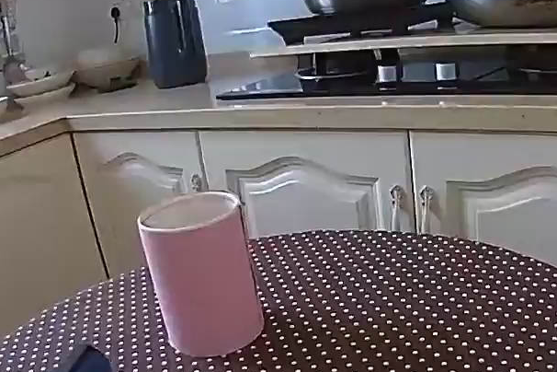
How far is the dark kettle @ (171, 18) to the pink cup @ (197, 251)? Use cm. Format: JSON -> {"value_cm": 104.5}
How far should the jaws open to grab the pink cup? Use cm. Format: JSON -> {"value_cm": 7.7}
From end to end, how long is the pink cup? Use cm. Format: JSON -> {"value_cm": 13.3}
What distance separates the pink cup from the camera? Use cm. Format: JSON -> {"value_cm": 39.6}
